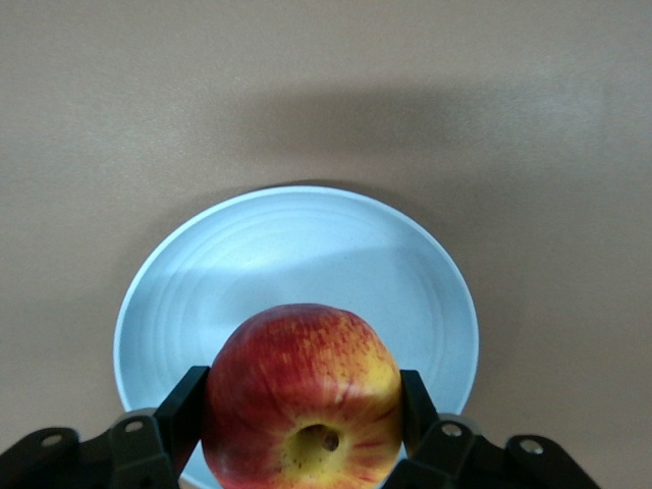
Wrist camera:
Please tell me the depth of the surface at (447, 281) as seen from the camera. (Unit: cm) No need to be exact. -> 22 centimeters
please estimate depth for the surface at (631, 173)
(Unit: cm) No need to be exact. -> 23 centimeters
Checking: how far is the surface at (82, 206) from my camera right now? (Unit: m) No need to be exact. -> 0.21 meters
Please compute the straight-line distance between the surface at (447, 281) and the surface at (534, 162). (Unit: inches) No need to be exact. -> 3 inches
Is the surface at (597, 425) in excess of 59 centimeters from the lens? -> No
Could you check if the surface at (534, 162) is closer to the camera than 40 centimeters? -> Yes
